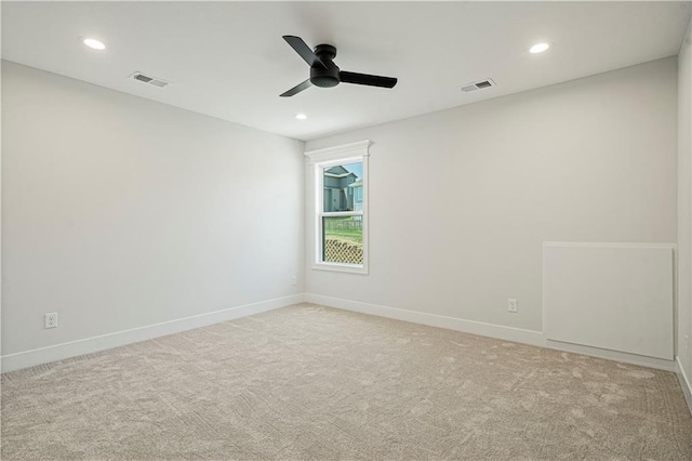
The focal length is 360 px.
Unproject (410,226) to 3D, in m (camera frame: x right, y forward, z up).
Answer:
(0.81, 4.47, 0.05)

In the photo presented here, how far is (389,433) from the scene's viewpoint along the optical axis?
2037 millimetres

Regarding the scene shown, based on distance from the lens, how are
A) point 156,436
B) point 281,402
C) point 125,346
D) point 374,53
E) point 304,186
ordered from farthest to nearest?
point 304,186 → point 125,346 → point 374,53 → point 281,402 → point 156,436

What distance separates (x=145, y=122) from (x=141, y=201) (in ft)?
2.76

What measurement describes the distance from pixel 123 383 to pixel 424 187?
11.6 feet

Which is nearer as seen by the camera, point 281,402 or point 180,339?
point 281,402

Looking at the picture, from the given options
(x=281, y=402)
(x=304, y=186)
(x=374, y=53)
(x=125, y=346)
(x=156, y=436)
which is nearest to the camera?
(x=156, y=436)

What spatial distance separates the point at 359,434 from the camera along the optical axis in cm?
203

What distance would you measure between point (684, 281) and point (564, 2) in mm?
2104

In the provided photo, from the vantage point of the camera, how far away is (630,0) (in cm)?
217

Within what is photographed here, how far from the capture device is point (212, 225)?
14.5 ft

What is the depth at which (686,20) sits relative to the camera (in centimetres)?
238

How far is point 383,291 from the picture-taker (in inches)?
185

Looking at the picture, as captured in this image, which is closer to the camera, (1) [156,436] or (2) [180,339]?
(1) [156,436]

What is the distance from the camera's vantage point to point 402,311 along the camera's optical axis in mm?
4512

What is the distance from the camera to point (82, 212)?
3.35 metres

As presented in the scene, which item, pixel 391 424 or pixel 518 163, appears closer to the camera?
pixel 391 424

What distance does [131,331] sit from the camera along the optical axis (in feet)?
12.0

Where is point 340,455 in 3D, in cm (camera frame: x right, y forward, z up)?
(-3, 185, -116)

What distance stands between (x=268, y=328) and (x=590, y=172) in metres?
3.67

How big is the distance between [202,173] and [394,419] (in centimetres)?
348

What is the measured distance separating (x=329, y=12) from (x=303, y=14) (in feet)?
0.56

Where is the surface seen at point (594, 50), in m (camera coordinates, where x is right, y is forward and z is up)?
(1.94, 2.79, 1.41)
